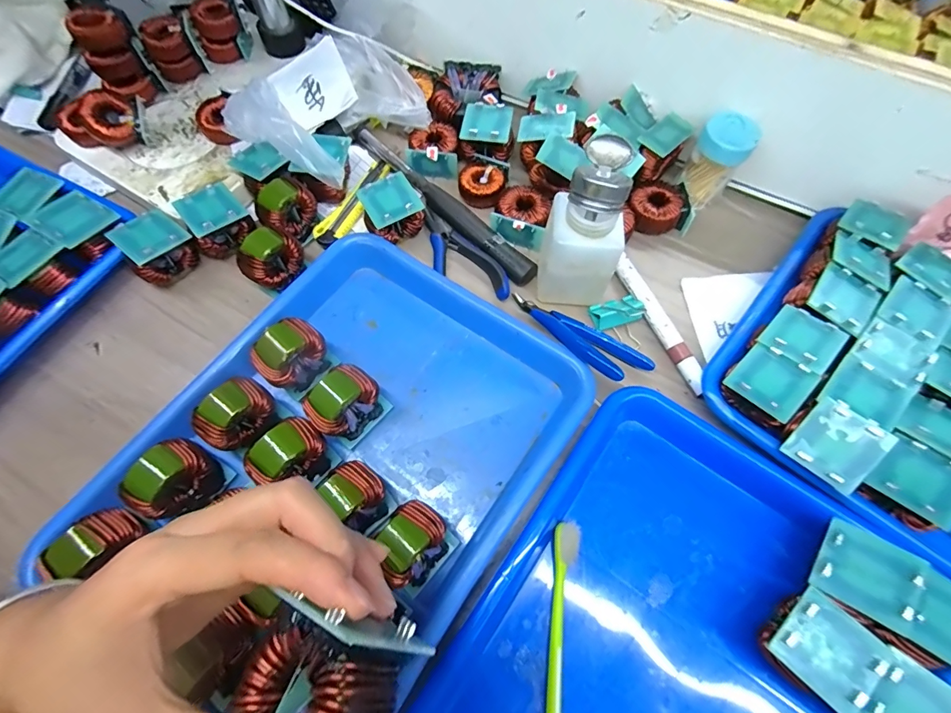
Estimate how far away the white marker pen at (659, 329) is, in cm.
36.1
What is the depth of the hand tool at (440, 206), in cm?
40.5
